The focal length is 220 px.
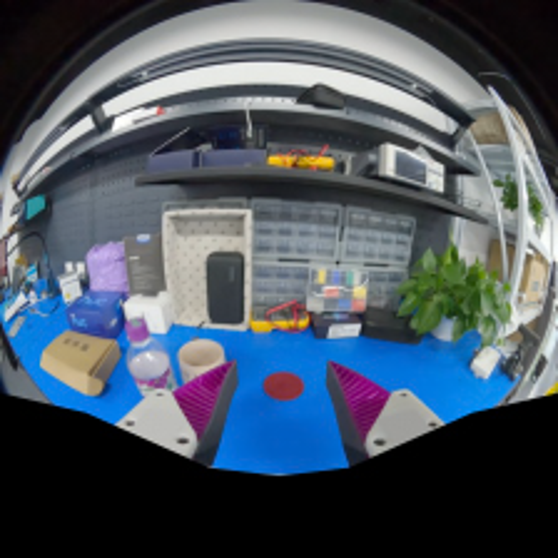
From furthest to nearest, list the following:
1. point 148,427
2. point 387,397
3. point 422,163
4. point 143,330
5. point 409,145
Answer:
point 409,145, point 422,163, point 143,330, point 387,397, point 148,427

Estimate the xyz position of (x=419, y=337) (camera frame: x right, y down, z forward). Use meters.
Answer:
(0.433, 0.184, 0.555)

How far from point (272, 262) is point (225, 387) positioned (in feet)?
1.828

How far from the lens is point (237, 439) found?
0.964 feet

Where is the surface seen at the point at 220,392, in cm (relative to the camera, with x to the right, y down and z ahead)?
(-3.4, 6.6, 11.1)

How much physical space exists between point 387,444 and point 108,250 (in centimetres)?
82.3

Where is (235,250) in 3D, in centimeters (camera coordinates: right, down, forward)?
(-13.1, -8.2, 63.1)

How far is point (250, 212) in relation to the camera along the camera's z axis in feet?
1.751

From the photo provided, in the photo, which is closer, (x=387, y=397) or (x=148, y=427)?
(x=148, y=427)

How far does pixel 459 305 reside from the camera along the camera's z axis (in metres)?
0.451

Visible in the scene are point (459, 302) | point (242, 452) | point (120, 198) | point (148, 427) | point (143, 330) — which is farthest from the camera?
point (120, 198)

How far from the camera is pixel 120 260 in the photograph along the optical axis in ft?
1.922

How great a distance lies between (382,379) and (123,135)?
3.576 ft

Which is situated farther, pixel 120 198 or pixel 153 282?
pixel 120 198

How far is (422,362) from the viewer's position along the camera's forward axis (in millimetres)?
484

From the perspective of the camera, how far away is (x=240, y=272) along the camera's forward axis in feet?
1.891

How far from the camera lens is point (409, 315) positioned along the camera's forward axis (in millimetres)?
597

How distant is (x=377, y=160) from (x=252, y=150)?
0.331 metres

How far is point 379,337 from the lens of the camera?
59.8 cm

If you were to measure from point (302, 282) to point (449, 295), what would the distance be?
0.475 m

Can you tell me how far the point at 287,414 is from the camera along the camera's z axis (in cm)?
35.8

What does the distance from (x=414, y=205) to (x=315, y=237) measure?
20.40 inches

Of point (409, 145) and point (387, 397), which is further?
point (409, 145)
